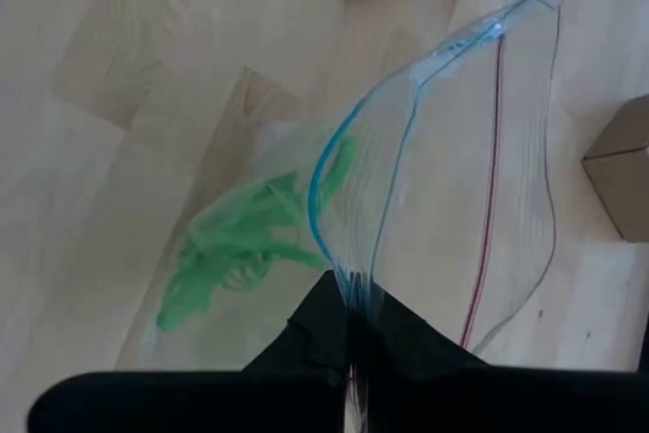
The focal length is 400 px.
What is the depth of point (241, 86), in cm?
24.2
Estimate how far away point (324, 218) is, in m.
0.258
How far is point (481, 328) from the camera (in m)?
0.316
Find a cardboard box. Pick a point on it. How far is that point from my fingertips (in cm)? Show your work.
Where the fingertips would meet: at (343, 291), depth ≈ 10.9 cm
Cardboard box: at (639, 155), depth ≈ 33.0 cm
Forward = object depth - fingertip depth = 33.0 - 10.9 = 22.1 cm
Right of the fingertips ≈ 27.0 cm
Down from the fingertips ≈ -7.5 cm
Straight-line distance = √(forward² + right² + down²) = √(22.1² + 27.0² + (-7.5)²) = 35.7 cm
